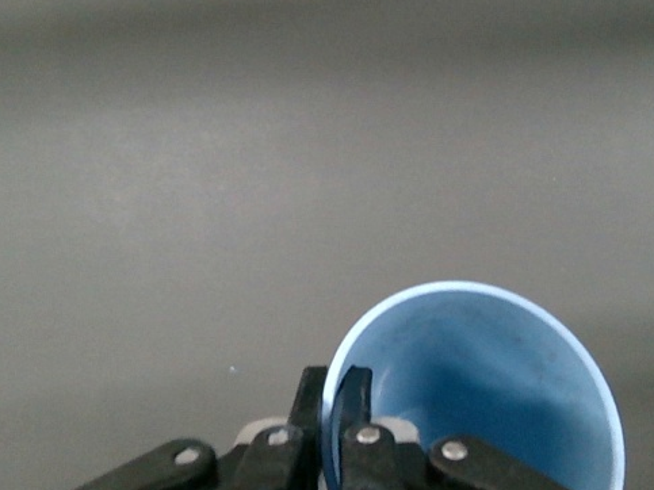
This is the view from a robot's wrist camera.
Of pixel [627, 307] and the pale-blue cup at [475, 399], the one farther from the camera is pixel [627, 307].
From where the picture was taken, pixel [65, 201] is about 55.5 centimeters away.
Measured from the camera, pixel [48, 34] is 55.4 centimeters away.
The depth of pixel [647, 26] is 47.3 centimeters.
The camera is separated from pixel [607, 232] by 48.3 centimeters.
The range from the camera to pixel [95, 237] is 55.2 centimeters.
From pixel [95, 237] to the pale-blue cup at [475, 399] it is 46.3 centimeters.
